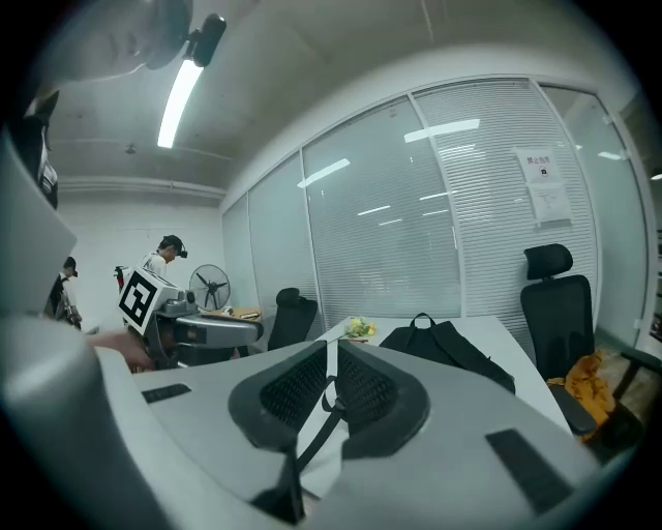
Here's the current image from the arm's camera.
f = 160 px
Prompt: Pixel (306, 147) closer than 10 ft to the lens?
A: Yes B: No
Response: A

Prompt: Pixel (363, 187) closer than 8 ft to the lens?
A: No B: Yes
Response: B

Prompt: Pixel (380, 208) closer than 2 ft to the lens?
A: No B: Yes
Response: A

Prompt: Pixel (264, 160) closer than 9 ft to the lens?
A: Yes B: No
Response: A

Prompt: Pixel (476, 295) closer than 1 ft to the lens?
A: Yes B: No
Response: B

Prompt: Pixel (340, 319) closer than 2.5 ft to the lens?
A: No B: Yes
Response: A

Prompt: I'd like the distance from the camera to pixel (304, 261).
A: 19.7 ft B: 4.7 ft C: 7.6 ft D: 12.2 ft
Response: B

